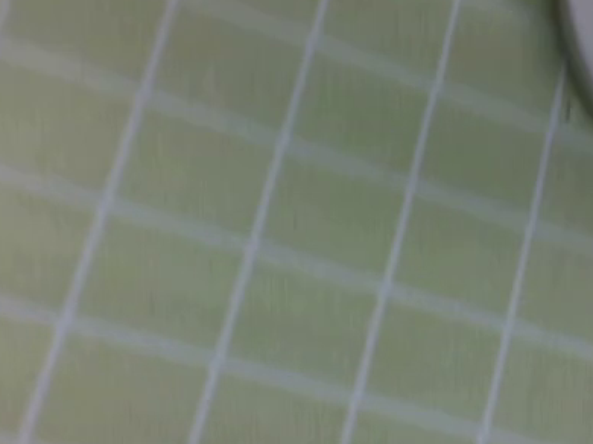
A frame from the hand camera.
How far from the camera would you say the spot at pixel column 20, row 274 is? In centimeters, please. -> 29.7
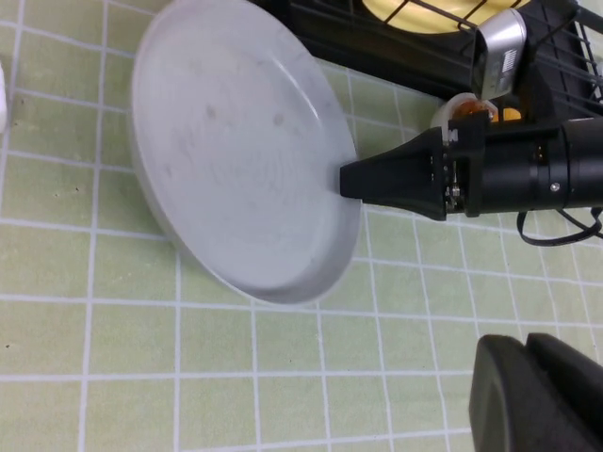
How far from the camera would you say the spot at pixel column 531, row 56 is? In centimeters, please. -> 36.4
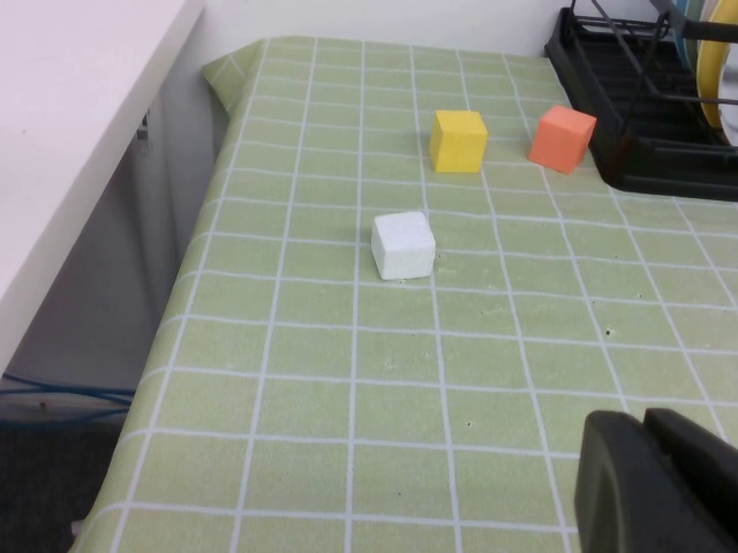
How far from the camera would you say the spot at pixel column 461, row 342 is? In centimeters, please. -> 41.9
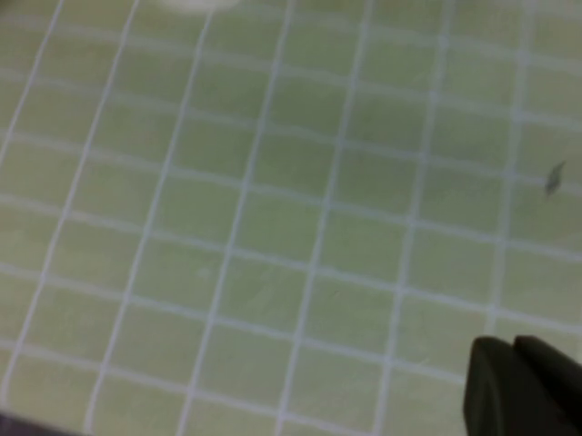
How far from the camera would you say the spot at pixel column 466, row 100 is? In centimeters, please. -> 33.7
